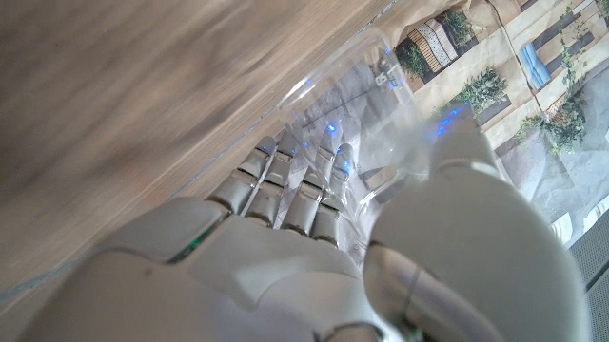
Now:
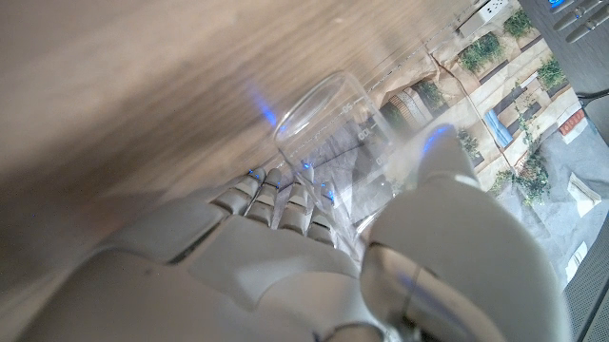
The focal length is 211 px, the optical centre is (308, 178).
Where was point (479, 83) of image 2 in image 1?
[519, 9]
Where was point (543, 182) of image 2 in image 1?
[578, 129]
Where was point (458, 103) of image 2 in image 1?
[489, 36]
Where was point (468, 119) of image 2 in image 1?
[499, 56]
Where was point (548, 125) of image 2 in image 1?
[598, 62]
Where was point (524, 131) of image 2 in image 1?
[567, 69]
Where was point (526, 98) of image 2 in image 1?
[577, 27]
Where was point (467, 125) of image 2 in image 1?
[497, 64]
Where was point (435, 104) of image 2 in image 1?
[461, 39]
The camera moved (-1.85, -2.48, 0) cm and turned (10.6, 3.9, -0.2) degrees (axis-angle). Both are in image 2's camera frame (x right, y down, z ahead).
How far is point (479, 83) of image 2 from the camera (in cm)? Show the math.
Match in image 1: (519, 9)
Lens distortion: small, but non-square pixels can throw off triangulation
Depth: about 75.9 cm
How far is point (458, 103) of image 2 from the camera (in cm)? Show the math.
Match in image 1: (489, 36)
Lens distortion: small, but non-square pixels can throw off triangulation
Depth: about 71.9 cm
